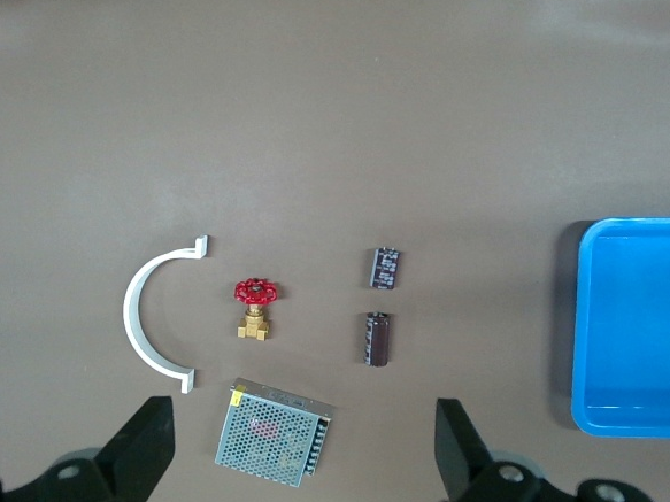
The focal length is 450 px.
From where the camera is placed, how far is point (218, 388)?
577 millimetres

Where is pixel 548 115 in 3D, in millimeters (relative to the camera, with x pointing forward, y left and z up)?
(535, -257, 163)

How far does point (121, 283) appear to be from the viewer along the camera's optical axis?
0.570m

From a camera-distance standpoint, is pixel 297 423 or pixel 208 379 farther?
pixel 208 379

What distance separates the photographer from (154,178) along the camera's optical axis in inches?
21.96

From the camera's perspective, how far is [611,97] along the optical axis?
20.89 inches

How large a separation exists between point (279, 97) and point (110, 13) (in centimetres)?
23.3

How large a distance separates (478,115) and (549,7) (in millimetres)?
149

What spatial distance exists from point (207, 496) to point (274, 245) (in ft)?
1.154

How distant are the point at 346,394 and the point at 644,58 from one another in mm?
544

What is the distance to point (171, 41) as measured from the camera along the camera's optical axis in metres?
0.544

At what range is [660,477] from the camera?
56.5cm

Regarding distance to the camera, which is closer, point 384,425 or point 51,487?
point 51,487

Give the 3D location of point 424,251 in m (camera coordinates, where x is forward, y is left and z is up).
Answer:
(0.553, -0.111, 0.000)

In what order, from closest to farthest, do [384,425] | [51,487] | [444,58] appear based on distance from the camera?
[51,487], [444,58], [384,425]

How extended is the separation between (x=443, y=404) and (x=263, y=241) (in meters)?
0.440

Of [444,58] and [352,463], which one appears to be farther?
[352,463]

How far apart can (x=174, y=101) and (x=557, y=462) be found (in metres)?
0.668

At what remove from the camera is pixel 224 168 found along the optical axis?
55.3 cm

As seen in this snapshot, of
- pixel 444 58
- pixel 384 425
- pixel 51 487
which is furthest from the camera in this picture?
pixel 384 425

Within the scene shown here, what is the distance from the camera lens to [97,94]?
21.73 inches

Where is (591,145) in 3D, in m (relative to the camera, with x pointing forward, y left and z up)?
(0.536, -0.309, 0.127)

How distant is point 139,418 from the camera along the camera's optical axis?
0.431 ft
